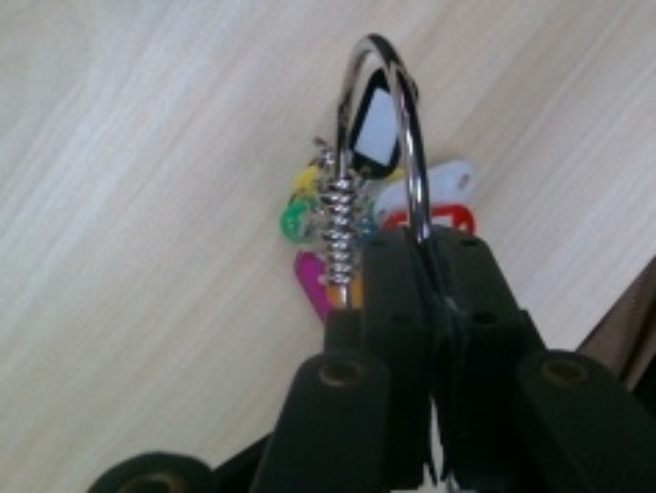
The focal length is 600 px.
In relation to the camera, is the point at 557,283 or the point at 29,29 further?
the point at 557,283

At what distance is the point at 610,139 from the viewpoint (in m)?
0.248

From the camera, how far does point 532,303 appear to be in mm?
261

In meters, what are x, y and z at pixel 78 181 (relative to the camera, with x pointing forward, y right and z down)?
(0.233, -0.094, -0.025)

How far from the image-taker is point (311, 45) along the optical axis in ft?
0.756

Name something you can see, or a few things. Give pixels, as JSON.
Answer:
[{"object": "big metal key ring", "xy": [380, 131]}]

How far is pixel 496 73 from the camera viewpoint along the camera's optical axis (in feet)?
0.782

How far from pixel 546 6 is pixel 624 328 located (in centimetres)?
20.6

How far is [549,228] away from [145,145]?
0.555ft

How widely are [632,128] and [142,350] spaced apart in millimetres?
225

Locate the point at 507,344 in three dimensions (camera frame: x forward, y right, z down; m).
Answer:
(0.078, 0.024, 0.013)

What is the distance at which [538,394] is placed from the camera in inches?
2.59

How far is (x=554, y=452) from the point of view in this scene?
0.059 meters

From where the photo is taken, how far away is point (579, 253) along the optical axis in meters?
0.258

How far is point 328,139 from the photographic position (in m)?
0.239

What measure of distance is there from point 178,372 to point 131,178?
81 millimetres

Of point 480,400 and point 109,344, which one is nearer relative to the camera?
point 480,400
